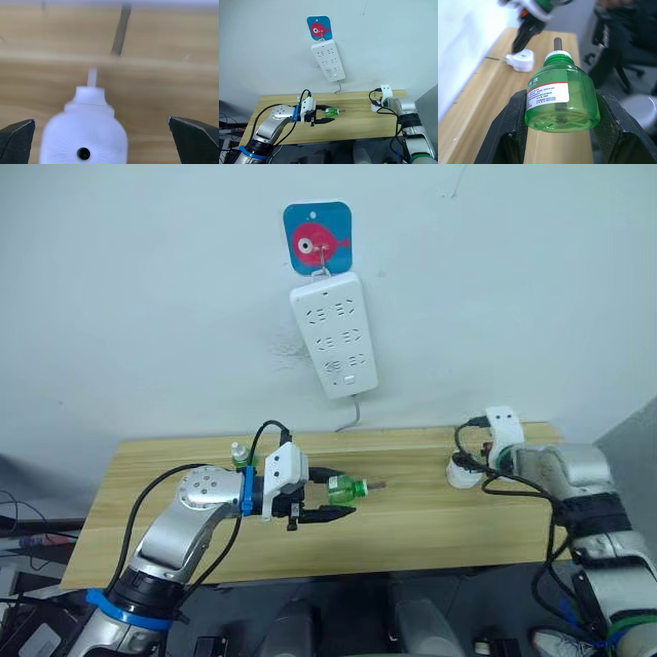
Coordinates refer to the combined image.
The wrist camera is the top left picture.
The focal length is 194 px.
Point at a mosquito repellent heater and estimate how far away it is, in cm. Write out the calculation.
Location: (84, 157)
Endpoints: (44, 130), (127, 137)
Apparent span = √((127 - 44)² + (137 - 130)²) = 83 px
Actual span ≈ 5.4 cm
Depth = focal length · actual span / apparent span = 194 · 5.4 / 83 = 12.6 cm
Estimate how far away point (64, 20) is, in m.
0.177
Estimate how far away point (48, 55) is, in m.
0.173
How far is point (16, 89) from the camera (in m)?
0.171
